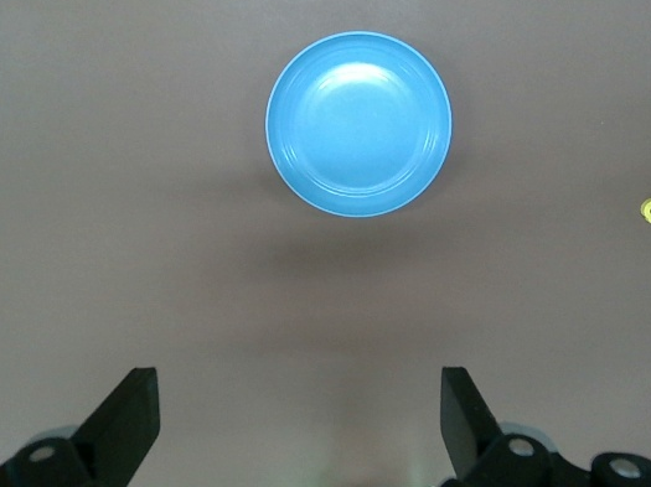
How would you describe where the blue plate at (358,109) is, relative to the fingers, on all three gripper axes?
Right: 4.0cm, up: 12.3cm, forward: 37.1cm
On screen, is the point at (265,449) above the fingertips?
No
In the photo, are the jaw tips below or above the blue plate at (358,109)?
Below
